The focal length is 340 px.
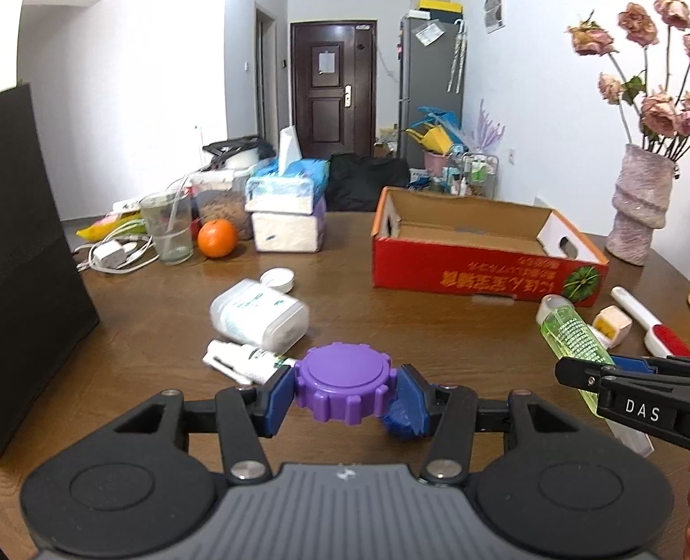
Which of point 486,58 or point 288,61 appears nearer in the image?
point 486,58

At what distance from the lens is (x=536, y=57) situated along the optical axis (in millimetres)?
1206

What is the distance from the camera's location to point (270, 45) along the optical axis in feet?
10.564

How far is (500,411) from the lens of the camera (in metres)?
0.091

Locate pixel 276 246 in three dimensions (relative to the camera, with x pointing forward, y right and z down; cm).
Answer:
(50.5, -10.5, -5.1)

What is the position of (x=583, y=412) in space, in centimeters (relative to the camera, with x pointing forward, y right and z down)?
(23.9, 22.6, 12.4)

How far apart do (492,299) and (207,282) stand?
0.381 m

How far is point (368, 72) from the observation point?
3910mm

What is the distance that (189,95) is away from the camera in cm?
223.1

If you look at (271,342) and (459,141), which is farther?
(459,141)

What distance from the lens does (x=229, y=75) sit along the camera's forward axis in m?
2.278

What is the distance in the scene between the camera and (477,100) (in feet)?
7.161

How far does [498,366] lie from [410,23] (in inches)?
119.53

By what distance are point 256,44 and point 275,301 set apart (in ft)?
11.794

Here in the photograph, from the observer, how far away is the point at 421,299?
403 mm

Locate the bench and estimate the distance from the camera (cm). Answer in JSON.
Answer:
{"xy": [170, 314], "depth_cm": 37.5}

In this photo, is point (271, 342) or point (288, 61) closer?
point (271, 342)

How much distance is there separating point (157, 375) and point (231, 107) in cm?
276.1
